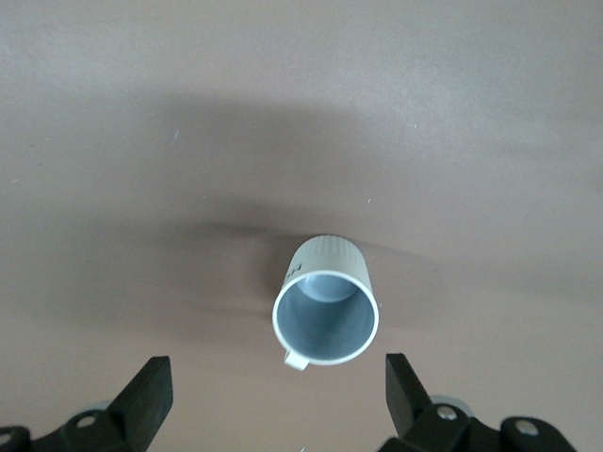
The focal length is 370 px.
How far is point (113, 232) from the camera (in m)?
0.386
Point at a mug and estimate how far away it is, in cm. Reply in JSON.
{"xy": [325, 312], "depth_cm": 36.7}
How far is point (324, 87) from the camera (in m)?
0.321
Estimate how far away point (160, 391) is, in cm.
13.9
